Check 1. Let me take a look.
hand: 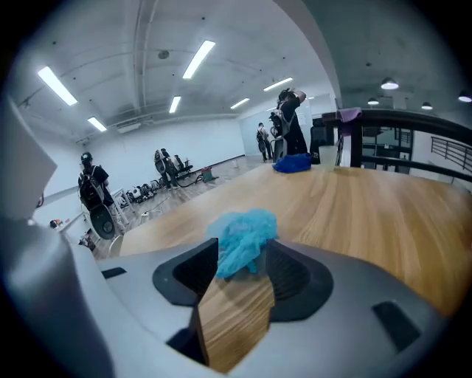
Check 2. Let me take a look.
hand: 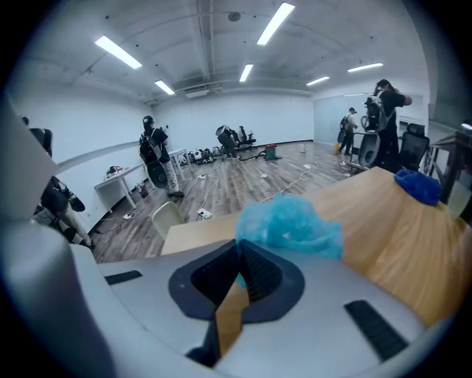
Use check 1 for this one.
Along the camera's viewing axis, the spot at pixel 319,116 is 11.6 feet out.
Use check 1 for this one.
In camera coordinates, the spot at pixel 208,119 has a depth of 17.9 feet.
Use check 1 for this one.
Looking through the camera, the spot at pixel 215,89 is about 13.0 feet away.
